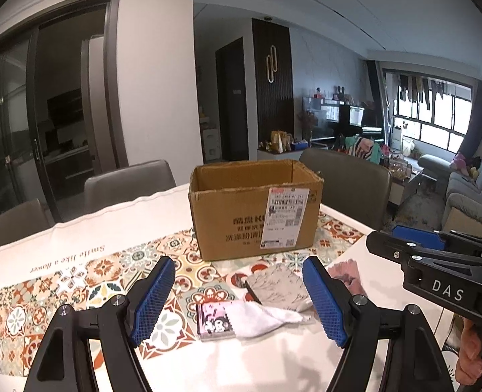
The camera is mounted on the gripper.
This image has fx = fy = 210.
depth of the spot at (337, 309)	68 millimetres.
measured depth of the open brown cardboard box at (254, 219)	354 millimetres.
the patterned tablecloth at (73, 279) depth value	319 millimetres.
